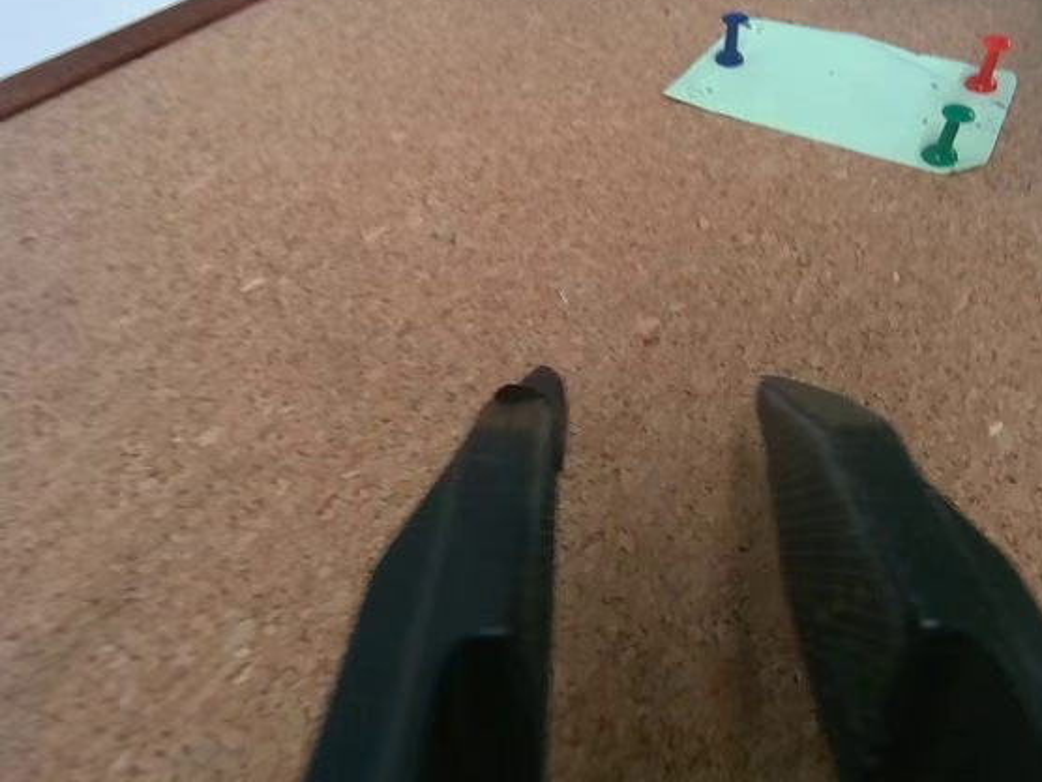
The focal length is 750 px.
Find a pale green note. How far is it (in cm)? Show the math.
Position in the image: (844, 89)
Edge pixels: (701, 57), (1000, 128)
Size in pixels = sqrt((1000 - 701)^2 + (128 - 57)^2) = 307 px
True size ≈ 7.6 cm
Depth = focal length * true size / size in pixels = 750 * 7.6 / 307 = 18.6 cm
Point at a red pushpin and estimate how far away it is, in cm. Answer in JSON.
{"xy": [981, 83], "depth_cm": 18.6}
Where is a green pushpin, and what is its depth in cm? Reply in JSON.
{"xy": [939, 154], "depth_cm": 16.7}
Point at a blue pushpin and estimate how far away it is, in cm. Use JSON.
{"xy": [731, 59], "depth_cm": 19.7}
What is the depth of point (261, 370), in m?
0.13
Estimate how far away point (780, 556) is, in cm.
10.4
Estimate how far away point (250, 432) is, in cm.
12.3
